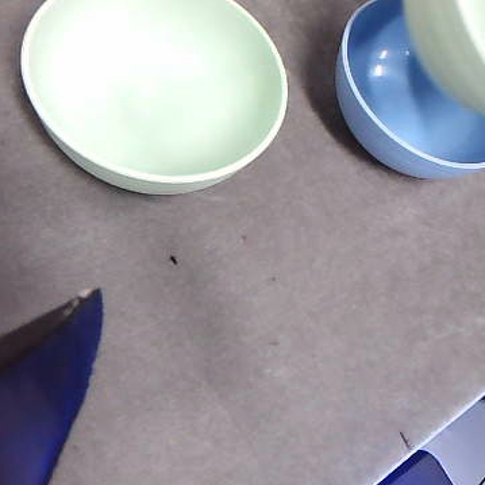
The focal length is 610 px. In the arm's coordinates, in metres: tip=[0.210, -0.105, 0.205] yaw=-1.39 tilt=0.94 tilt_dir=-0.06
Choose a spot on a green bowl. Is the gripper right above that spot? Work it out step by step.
Green bowl: at (156, 79)
Spot straight below the gripper: (186, 448)
Offset right in the image ≈ -0.041 m
Offset up in the image ≈ 0.208 m
Image right, in the arm's axes = (cos(yaw), sin(yaw)) = (cos(-1.39), sin(-1.39)) = (0.180, -0.984)
Image up, in the arm's axes = (-sin(yaw), cos(yaw)) = (0.984, 0.180)
Move = offset right × image right + offset up × image up = -0.041 × (0.180, -0.984) + 0.208 × (0.984, 0.180) = (0.197, 0.078) m
Goal = tip + move = (0.210, -0.105) + (0.197, 0.078) = (0.407, -0.027) m
Length of the move = √(0.197² + 0.078²) = 0.212 m
Lined up (within 0.02 m)? 0.212 ≥ 0.02, so no
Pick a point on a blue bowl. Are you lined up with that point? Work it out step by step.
Blue bowl: at (428, 137)
Spot straight below the gripper: (186, 448)
Offset right in the image ≈ 0.150 m
Offset up in the image ≈ 0.209 m
Image right, in the arm's axes = (cos(yaw), sin(yaw)) = (cos(-1.39), sin(-1.39)) = (0.180, -0.984)
Image up, in the arm's axes = (-sin(yaw), cos(yaw)) = (0.984, 0.180)
Move = offset right × image right + offset up × image up = 0.150 × (0.180, -0.984) + 0.209 × (0.984, 0.180) = (0.233, -0.110) m
Goal = tip + move = (0.210, -0.105) + (0.233, -0.110) = (0.443, -0.215) m
Length of the move = √(0.233² + (-0.110)²) = 0.258 m
Lined up (within 0.02 m)? 0.258 ≥ 0.02, so no
